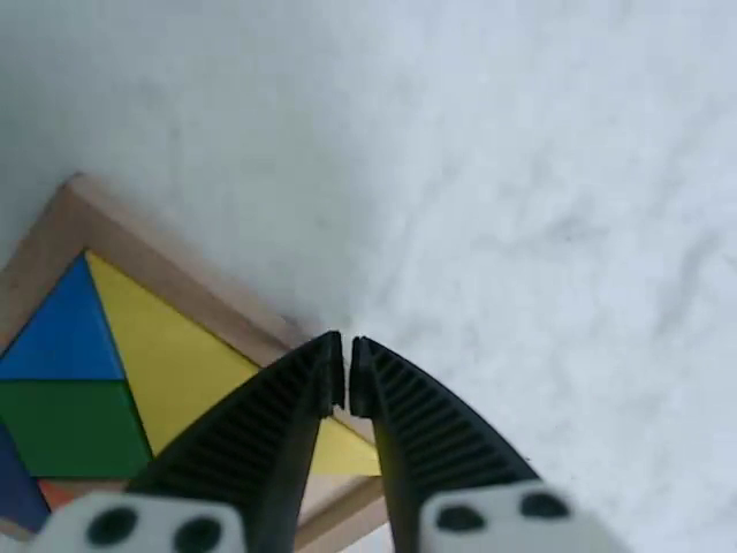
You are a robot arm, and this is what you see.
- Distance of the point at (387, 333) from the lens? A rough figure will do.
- 132 mm
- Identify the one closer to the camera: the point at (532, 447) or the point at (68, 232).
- the point at (68, 232)
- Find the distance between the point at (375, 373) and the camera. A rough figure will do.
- 112 mm
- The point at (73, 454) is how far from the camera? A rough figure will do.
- 154 mm
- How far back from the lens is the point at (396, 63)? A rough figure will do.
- 97 mm
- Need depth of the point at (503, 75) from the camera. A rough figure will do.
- 98 mm
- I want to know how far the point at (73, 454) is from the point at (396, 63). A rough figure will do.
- 143 mm
